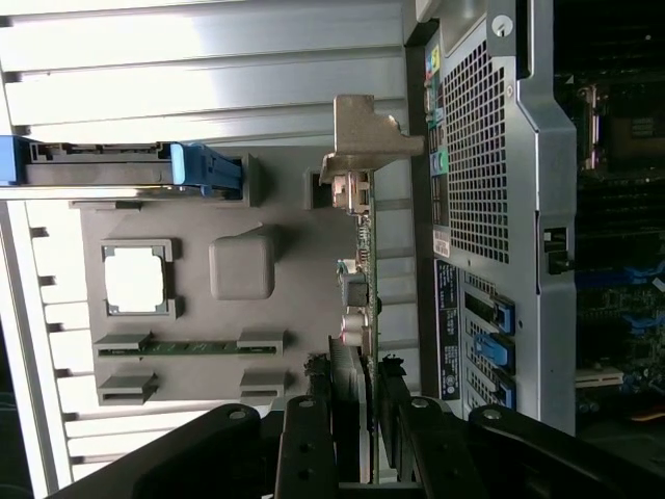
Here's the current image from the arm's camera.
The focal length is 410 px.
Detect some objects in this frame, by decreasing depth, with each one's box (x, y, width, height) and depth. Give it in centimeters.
black blue-ended connector: [474, 333, 41, 40], 20.6 cm
black blue-ended connector: [494, 369, 22, 41], 20.5 cm
black blue-ended connector: [491, 295, 24, 40], 19.7 cm
silver computer case: [434, 0, 142, 434], 19.4 cm

